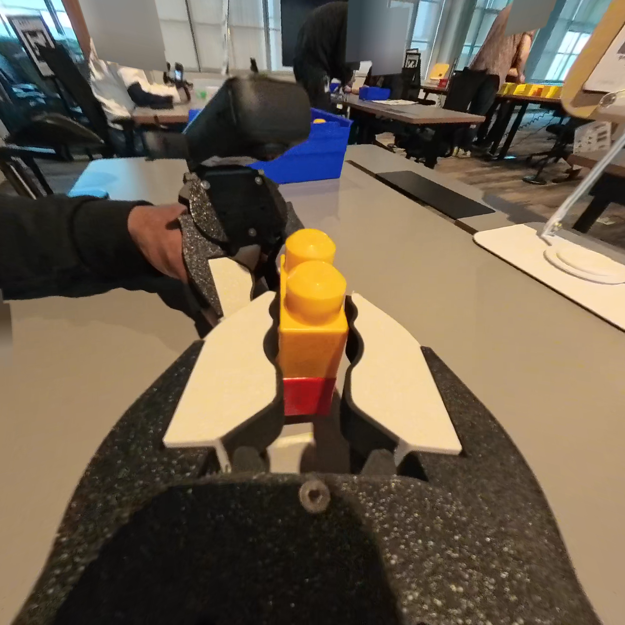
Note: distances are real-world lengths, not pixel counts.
Input: Work out how far the spot at pixel column 8, row 67 is from the spot at pixel column 461, row 420.
Output: approx. 5934 millimeters
Input: For this image, determine the depth of the spot at pixel column 80, row 98.
Output: approx. 1585 millimeters
Input: What's the depth to the spot at pixel column 461, row 420?
Output: approx. 66 millimeters
Input: Say whether the spot at pixel column 322, row 192 is located less than 700 millimeters from the camera that shot this. Yes or no?
Output: yes
Input: Tell me the distance from the viewpoint to the spot at pixel column 8, row 67.
Output: approx. 3309 millimeters
Input: Distance of the spot at pixel column 210, row 405 from the lens?
Output: approx. 69 millimeters
